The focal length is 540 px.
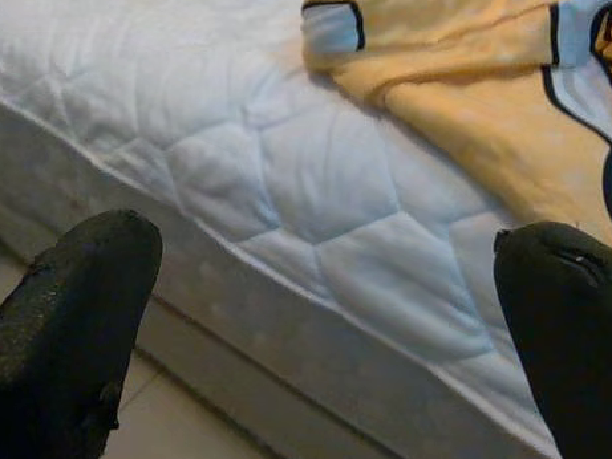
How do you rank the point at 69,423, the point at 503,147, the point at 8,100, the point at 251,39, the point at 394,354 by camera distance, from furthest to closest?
the point at 8,100, the point at 251,39, the point at 394,354, the point at 503,147, the point at 69,423

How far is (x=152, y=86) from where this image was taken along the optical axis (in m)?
0.516

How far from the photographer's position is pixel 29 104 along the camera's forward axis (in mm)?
608

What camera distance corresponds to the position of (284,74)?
18.55 inches

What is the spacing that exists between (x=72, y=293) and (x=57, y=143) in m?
0.606

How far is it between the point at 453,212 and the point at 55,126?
18.07 inches

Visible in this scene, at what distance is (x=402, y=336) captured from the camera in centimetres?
39.1

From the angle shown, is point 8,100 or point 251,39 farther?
point 8,100

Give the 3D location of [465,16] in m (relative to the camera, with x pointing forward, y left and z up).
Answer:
(0.437, -0.131, 0.175)

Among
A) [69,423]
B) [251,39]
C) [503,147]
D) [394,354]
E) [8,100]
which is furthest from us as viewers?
[8,100]

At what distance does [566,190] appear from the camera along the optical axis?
30.1 cm

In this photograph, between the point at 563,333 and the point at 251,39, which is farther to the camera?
the point at 251,39

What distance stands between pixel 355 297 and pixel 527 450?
0.147m

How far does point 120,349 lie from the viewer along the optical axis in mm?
82

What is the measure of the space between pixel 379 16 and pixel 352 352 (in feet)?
0.890

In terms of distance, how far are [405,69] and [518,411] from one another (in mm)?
242

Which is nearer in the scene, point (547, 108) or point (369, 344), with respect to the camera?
point (547, 108)

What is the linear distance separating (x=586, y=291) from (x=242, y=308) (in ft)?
1.600

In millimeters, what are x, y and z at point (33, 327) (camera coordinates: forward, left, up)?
(62, 32, -11)

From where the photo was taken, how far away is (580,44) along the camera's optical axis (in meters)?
0.363

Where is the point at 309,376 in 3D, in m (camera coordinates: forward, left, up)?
(0.542, -0.004, -0.145)

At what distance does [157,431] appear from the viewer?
2.811 ft

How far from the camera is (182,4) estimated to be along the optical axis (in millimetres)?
618
